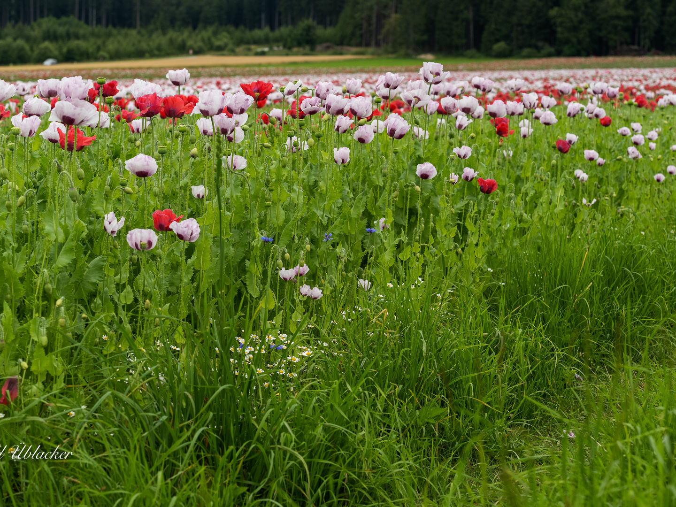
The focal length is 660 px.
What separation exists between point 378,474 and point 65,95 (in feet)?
6.39

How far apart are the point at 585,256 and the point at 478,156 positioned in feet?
5.29

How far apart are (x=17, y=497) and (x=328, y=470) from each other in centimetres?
88

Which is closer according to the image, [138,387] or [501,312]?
[138,387]

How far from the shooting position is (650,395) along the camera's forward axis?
2.31 metres

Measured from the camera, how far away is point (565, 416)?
2.58 metres

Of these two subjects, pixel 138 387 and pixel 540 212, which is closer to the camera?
pixel 138 387

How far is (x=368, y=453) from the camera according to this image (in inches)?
83.6

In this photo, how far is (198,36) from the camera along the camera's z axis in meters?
75.7

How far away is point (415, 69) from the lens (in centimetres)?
3698

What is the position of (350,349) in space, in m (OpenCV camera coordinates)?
(0.05, 0.37, 2.53)

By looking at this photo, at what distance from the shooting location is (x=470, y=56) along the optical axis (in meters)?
61.8

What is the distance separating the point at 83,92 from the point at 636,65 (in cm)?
4249

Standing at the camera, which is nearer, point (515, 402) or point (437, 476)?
point (437, 476)

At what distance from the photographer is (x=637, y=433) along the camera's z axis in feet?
6.31

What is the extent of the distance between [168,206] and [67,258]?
39.6 inches

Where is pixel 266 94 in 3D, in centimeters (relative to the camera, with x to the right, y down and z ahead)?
(-36, -82, 341)

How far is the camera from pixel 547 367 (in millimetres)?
2800

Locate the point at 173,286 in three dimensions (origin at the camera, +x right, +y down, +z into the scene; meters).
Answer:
(-0.74, 0.15, 2.99)

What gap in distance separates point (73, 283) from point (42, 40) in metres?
83.2

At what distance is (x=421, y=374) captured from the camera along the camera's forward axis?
2.48 metres

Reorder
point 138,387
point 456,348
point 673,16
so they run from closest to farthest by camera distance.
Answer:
point 138,387 → point 456,348 → point 673,16

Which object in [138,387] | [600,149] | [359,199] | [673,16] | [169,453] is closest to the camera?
[169,453]
